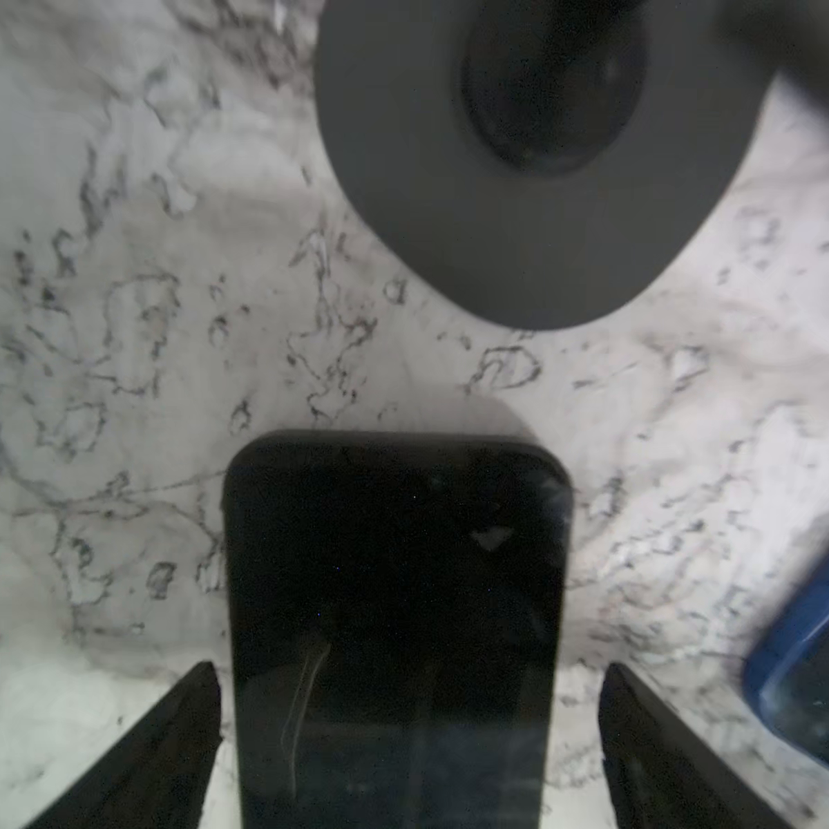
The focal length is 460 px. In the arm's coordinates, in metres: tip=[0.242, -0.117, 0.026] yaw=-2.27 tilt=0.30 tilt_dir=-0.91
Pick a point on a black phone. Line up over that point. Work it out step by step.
Black phone: at (398, 542)
Where the gripper would land: (400, 666)
Error right in the picture ≈ -0.001 m
Error up in the picture ≈ 0.027 m
Picture right, in the arm's axes = (cos(yaw), sin(yaw)) = (cos(-2.27), sin(-2.27)) = (-0.644, -0.765)
Picture up, in the arm's axes = (-sin(yaw), cos(yaw)) = (0.765, -0.644)
Move = error right × picture right + error up × picture up = -0.001 × (-0.644, -0.765) + 0.027 × (0.765, -0.644) = (0.021, -0.017) m
New position = tip + move = (0.242, -0.117) + (0.021, -0.017) = (0.263, -0.134) m
Distance to move = √(0.021² + (-0.017)²) = 0.027 m
Lined up before the move (within 0.02 m)? 0.027 ≥ 0.02, so no
